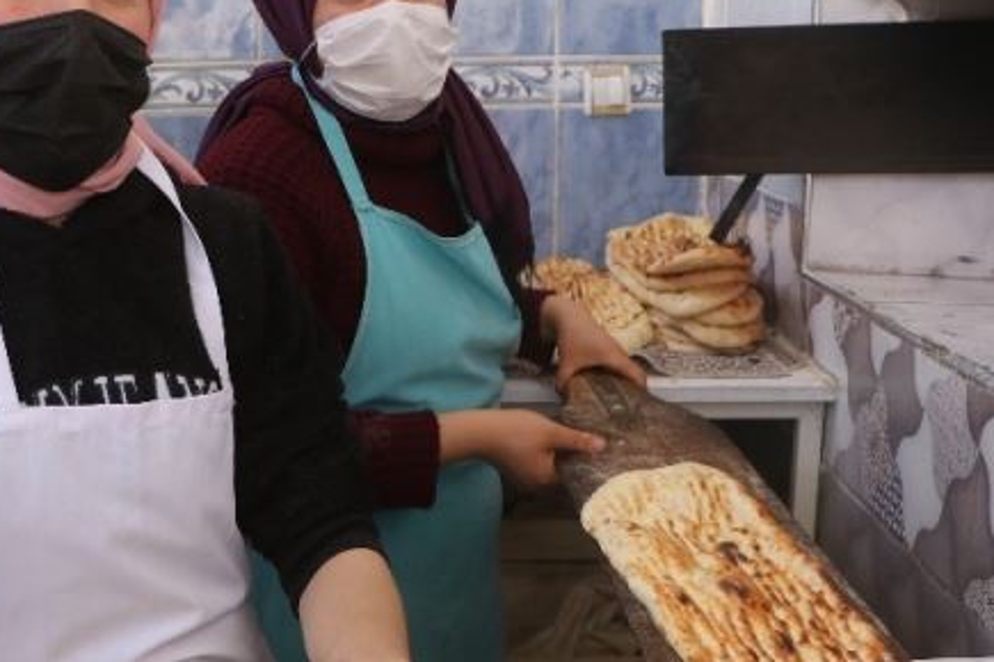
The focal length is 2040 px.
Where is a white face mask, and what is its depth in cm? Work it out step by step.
Pixel: (387, 58)
Endpoints: (318, 81), (455, 37)
Span in pixels = √((455 − 318)² + (81 − 37)²) = 144 px
Actual span ≈ 12.8 cm
Distance = focal length × actual span / span in pixels = 2040 × 12.8 / 144 = 181.3 cm
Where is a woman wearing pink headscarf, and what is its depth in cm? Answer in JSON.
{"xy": [23, 396], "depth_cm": 136.1}
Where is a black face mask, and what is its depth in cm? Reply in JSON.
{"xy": [49, 94], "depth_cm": 134.0}
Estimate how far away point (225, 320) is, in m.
1.453
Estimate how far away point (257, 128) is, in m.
1.835
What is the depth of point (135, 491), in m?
1.390
